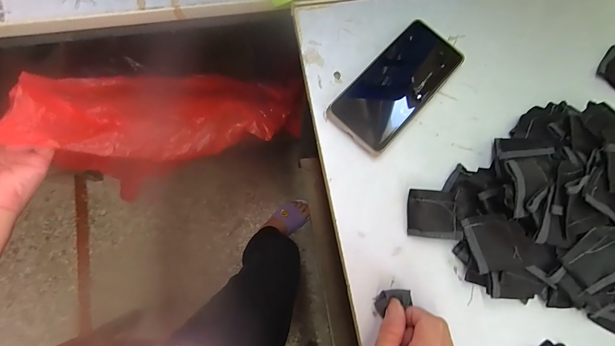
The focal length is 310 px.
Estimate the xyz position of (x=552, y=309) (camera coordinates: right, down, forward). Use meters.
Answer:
(0.243, 0.136, 0.304)

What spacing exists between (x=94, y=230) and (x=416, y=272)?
1086mm

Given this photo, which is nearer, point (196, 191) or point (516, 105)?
point (516, 105)

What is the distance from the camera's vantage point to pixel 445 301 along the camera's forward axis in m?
0.305

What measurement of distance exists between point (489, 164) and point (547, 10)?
0.781 feet

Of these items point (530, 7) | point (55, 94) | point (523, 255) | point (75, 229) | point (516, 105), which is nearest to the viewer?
point (523, 255)

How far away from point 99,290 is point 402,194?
1.088 meters

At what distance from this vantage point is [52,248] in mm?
1002

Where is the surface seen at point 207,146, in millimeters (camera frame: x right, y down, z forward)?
(-133, -36, 410)

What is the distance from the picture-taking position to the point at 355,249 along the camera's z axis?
30.8 cm

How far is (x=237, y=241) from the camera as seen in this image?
102.3 centimetres

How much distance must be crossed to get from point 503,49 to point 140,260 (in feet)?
3.645

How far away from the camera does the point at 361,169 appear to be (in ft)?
1.077

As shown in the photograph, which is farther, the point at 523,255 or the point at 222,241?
the point at 222,241

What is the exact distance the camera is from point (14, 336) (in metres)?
0.940

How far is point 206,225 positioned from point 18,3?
783 millimetres

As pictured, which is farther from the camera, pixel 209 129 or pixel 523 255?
pixel 209 129

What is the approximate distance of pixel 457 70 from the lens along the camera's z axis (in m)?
0.354

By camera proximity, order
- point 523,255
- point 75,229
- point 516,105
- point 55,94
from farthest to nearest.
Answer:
point 75,229, point 516,105, point 55,94, point 523,255

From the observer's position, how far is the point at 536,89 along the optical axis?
0.361 m

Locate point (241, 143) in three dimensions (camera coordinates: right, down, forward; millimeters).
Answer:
(-222, -98, 1037)

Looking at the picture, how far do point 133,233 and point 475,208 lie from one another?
1062 millimetres

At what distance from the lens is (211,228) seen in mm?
1033
